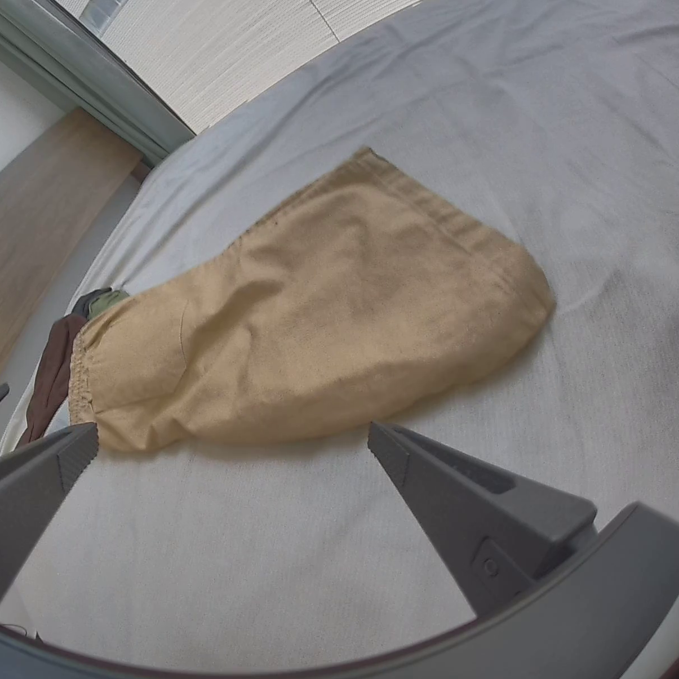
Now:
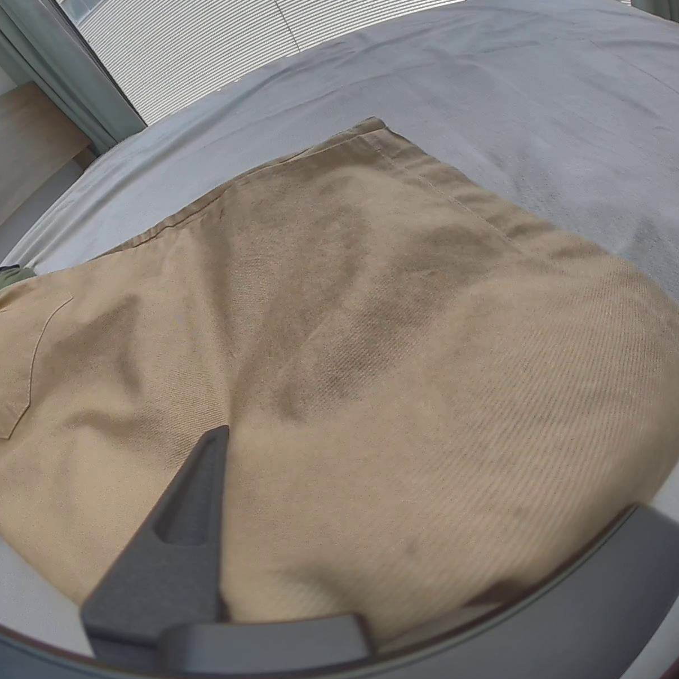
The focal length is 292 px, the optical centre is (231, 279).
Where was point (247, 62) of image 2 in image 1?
[283, 60]
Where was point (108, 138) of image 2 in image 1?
[159, 149]
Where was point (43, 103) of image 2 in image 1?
[92, 126]
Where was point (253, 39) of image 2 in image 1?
[285, 37]
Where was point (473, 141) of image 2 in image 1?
[495, 189]
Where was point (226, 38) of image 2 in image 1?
[258, 40]
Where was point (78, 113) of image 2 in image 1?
[127, 131]
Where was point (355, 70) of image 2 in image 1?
[393, 86]
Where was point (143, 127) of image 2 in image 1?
[192, 136]
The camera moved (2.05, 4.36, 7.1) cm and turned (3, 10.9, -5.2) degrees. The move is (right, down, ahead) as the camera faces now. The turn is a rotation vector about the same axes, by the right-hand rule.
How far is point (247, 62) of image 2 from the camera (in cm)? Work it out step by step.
Match in image 1: (283, 60)
Lens distortion: too large to triangulate
Estimated depth ≈ 90.9 cm
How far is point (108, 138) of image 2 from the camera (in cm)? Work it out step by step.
Match in image 1: (159, 149)
Lens distortion: too large to triangulate
Estimated depth ≈ 111.9 cm
